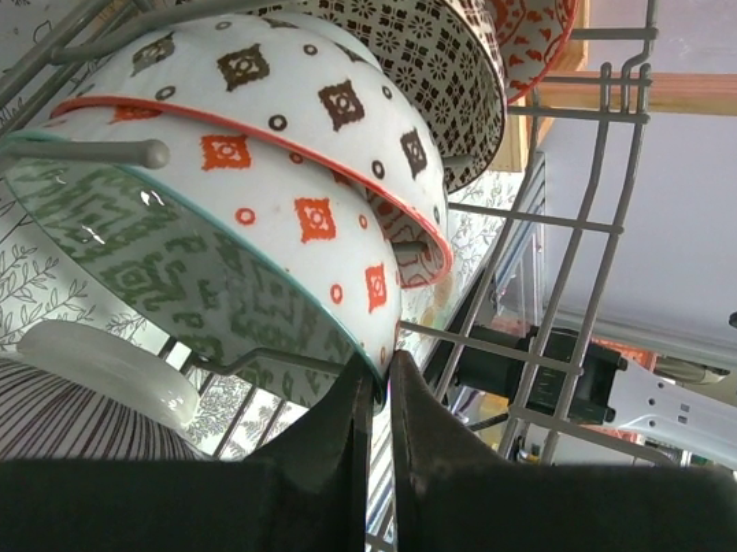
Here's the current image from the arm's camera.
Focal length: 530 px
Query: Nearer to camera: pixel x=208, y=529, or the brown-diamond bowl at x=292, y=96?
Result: Pixel x=208, y=529
